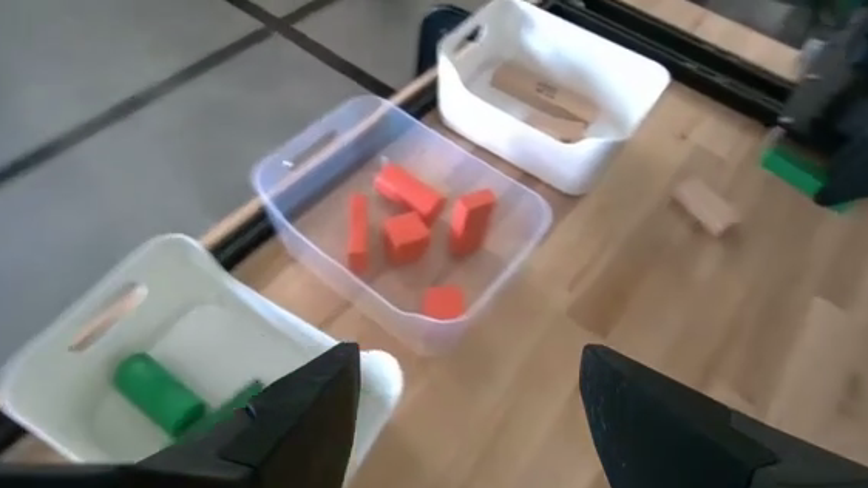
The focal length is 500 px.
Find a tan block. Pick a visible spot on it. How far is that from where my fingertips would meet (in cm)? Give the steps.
Where the fingertips would meet: at (481, 369), depth ≈ 11.0 cm
Tan block: at (703, 204), depth ≈ 50.1 cm
Ahead = object depth − fingertip depth = 50.1 − 11.0 = 39.1 cm
Right of the fingertips ≈ 26.1 cm
Down from the fingertips ≈ -9.7 cm
Total distance = √(ahead² + right² + down²) = √(39.1² + 26.1² + (-9.7)²) = 48.0 cm
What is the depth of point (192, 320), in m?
0.385
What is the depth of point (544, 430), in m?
0.370
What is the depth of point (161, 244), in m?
0.332
